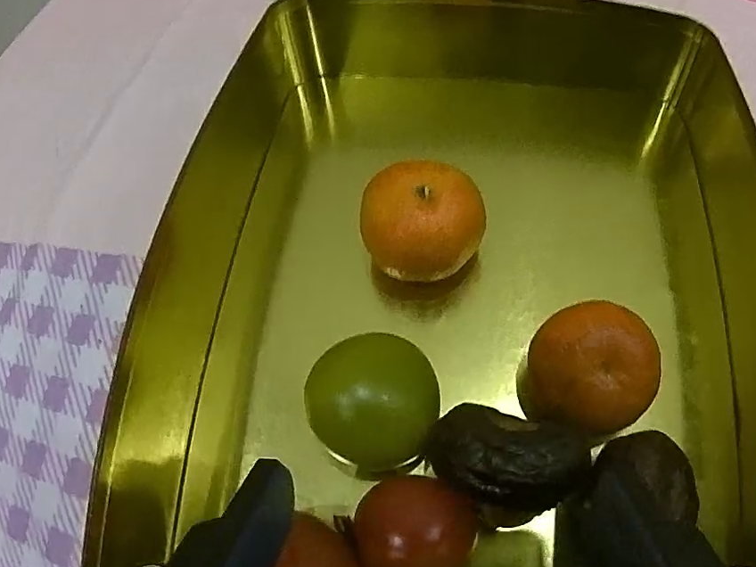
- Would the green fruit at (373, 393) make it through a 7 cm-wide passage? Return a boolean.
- true
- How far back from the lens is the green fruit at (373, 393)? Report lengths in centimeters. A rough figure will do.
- 13 cm
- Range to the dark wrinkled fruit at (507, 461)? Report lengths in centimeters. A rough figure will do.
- 12 cm
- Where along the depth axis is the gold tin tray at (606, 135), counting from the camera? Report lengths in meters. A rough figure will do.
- 0.21 m
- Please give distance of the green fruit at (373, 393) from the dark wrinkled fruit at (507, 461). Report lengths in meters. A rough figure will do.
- 0.04 m
